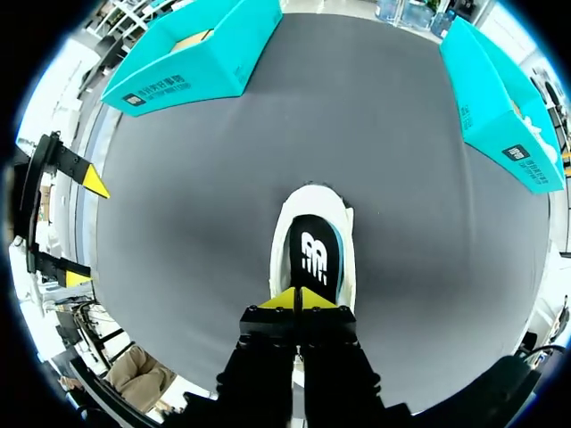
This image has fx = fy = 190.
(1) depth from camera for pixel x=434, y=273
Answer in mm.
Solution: 227mm
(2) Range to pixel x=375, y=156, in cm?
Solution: 23.7cm
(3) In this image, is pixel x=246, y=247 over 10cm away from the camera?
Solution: yes
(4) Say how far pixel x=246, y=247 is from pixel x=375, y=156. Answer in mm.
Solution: 222mm
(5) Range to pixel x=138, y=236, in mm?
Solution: 288mm
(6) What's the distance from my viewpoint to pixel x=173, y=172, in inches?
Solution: 10.8in
